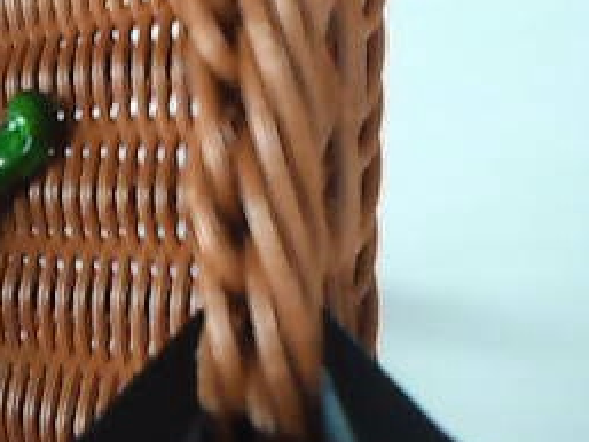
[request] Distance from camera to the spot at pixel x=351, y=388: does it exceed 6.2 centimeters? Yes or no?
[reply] yes
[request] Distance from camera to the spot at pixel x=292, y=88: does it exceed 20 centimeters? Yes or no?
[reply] no
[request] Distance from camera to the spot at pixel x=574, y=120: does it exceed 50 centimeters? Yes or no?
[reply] no
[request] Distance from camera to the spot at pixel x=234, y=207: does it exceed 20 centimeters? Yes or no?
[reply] no
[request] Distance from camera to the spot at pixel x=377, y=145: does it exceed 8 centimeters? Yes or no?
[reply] yes
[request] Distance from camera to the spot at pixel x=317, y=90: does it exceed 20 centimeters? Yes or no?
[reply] no
